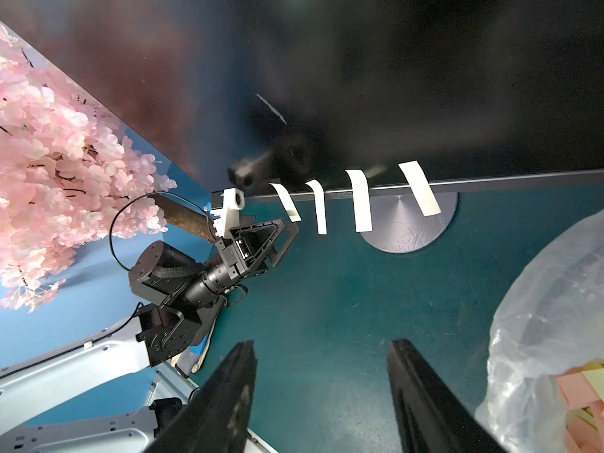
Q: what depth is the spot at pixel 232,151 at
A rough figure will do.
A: It's roughly 36 centimetres from the lens.
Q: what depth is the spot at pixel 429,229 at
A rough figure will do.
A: It's roughly 43 centimetres from the lens.
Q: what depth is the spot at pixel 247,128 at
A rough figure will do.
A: It's roughly 30 centimetres from the lens.
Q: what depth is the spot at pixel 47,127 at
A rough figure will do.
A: It's roughly 43 centimetres from the lens.
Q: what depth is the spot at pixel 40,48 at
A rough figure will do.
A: It's roughly 32 centimetres from the lens.
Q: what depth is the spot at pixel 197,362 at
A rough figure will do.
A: It's roughly 68 centimetres from the lens.
